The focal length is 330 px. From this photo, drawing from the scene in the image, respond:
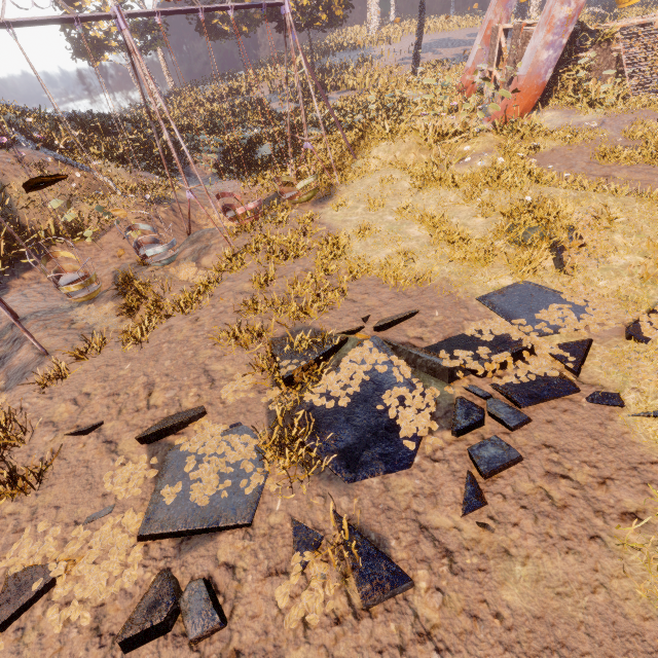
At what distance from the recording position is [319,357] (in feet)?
21.0

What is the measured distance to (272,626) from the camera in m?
3.73

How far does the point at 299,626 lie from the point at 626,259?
9.19 m

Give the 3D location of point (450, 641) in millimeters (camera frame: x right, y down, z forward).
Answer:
(1277, 3271, 3449)

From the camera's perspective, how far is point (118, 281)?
35.5 ft

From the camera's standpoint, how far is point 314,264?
9742 millimetres

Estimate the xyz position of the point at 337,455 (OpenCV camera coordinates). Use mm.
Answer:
(135, 1964, 5090)

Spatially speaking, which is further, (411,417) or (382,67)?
(382,67)

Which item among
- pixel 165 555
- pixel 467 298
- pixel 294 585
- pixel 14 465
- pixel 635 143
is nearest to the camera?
pixel 294 585

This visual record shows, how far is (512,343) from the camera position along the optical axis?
243 inches

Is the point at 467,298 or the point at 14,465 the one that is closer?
the point at 14,465

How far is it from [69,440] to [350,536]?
548cm

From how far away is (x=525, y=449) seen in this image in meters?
4.83

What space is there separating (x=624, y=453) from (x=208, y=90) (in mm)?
54761

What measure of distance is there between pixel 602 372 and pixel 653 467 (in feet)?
5.28

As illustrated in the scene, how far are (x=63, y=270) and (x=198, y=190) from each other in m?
8.56

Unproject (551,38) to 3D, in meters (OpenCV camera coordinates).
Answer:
(10.51, -13.71, 15.53)

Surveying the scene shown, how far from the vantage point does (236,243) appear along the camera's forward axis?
11.5 meters

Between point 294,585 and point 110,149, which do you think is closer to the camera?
point 294,585

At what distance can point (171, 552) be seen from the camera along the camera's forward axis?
4453mm

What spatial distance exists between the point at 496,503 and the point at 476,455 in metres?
0.61

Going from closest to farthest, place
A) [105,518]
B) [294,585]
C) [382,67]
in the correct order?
[294,585] < [105,518] < [382,67]

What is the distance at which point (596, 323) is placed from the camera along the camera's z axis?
21.3 feet
